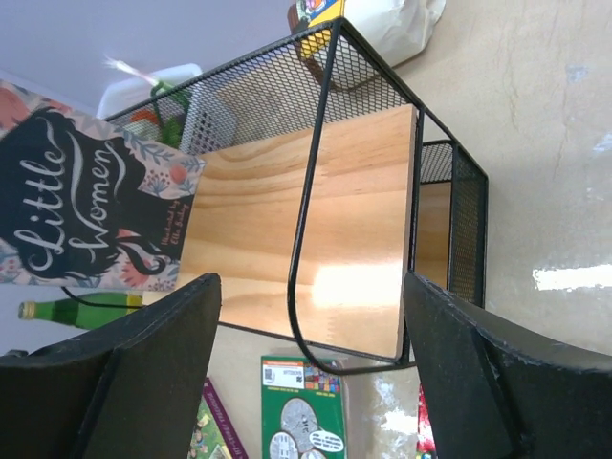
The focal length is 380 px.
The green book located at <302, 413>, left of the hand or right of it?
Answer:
left
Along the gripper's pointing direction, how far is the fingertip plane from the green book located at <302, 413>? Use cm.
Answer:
3.0
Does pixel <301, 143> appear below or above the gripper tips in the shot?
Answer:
above
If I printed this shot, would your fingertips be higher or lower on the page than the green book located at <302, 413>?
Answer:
higher
